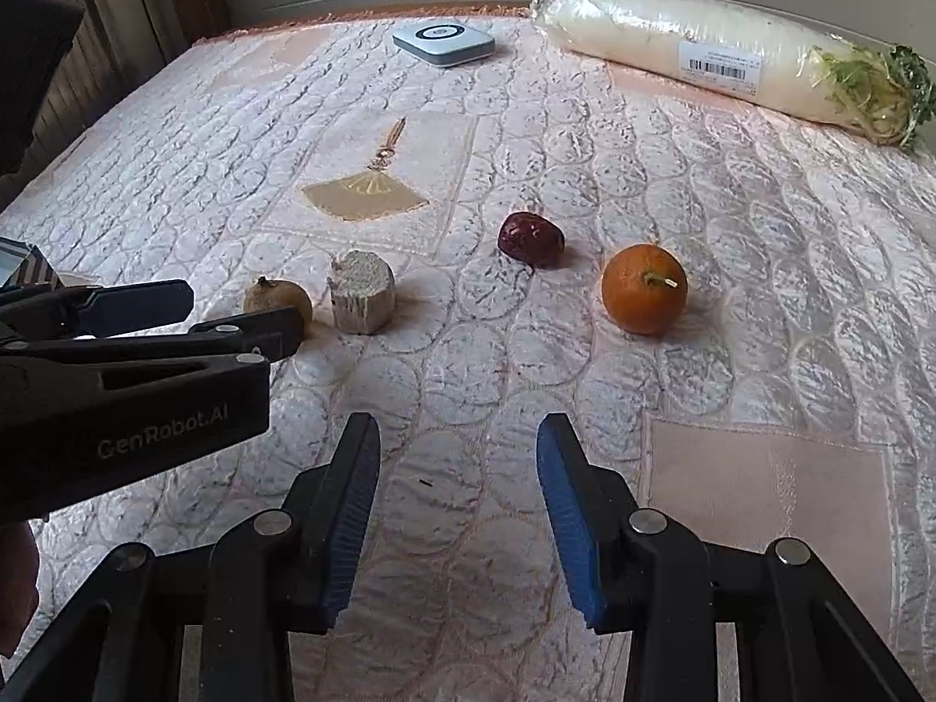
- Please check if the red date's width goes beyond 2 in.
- nope
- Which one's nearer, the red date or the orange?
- the orange
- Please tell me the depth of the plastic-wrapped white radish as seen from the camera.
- 9.7 in
